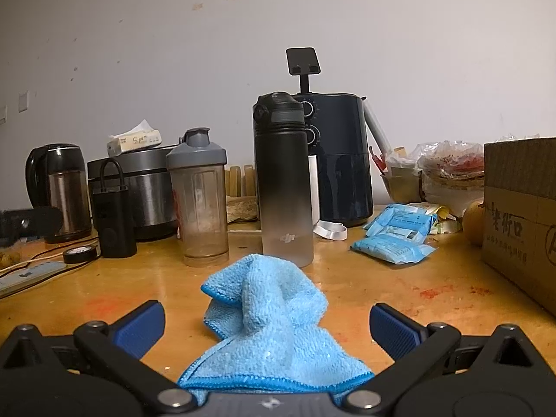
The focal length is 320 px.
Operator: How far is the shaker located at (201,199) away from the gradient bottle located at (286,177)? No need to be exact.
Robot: approx. 5 inches
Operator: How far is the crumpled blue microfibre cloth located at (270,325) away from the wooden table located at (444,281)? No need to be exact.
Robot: approx. 10 inches
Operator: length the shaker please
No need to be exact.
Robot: approx. 8 inches
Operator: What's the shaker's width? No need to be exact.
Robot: approx. 3 inches
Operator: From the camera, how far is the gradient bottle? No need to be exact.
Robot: approx. 17 inches
